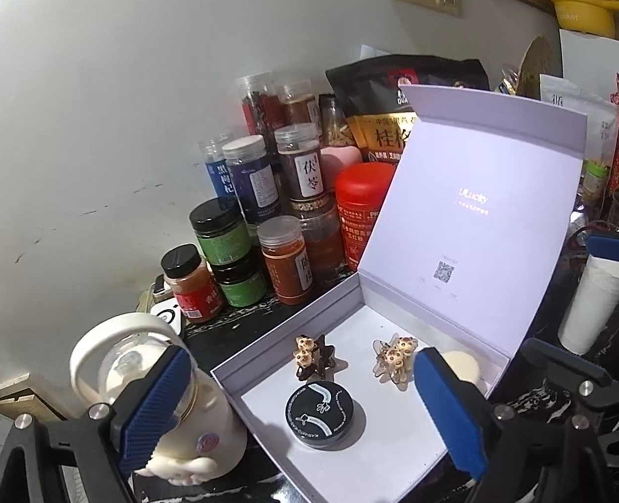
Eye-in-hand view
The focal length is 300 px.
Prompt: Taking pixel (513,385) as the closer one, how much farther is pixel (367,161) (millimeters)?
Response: Around 218 mm

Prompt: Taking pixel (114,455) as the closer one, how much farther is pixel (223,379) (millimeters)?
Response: Around 255 mm

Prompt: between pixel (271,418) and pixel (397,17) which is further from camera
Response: Pixel (397,17)

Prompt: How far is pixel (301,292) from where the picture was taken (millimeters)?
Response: Around 433 mm

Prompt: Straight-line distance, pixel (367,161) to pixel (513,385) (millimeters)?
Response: Around 395 mm

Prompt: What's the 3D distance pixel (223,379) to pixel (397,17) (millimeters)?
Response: Around 682 mm

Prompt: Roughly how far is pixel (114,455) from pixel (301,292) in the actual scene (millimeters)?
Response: Around 381 mm

